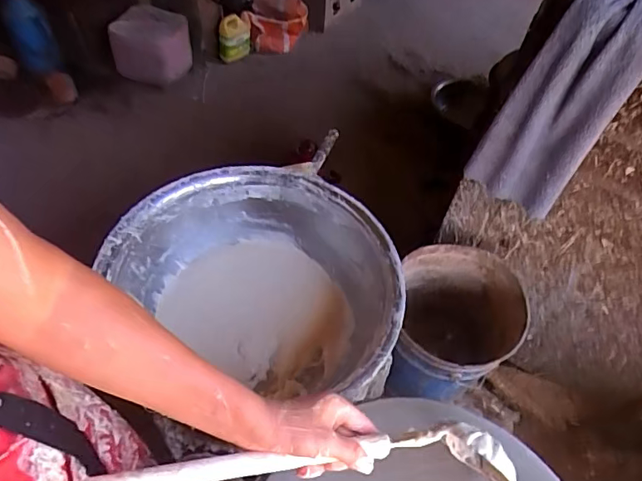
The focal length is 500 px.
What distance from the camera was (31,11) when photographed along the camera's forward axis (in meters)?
2.361

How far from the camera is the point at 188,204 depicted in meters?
1.050

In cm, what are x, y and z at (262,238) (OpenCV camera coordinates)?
(-13.4, -0.5, 113.3)

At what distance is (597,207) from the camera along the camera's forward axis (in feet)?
3.397

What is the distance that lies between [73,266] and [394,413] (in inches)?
15.16

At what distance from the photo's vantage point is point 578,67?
2.751ft

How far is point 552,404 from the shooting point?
1415 millimetres

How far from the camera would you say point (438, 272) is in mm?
1303

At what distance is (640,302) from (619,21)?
635mm

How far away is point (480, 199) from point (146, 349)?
0.980 metres

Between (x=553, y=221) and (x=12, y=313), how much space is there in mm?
1071

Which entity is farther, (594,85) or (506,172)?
(506,172)

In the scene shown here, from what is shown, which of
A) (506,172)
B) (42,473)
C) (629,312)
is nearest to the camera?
(42,473)

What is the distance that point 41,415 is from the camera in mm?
426

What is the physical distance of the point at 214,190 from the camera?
3.510ft

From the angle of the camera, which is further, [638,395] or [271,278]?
[638,395]

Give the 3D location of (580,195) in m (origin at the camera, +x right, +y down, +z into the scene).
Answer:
(0.542, -0.095, 1.044)

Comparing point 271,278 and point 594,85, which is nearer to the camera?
point 594,85

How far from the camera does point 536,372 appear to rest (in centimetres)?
143.1

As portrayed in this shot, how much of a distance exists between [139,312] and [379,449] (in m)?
0.257

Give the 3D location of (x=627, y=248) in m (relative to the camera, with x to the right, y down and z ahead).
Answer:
(0.644, 0.017, 1.048)

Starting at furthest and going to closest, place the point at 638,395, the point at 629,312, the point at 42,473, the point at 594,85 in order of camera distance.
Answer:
the point at 638,395
the point at 629,312
the point at 594,85
the point at 42,473

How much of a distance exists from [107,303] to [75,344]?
0.039 m
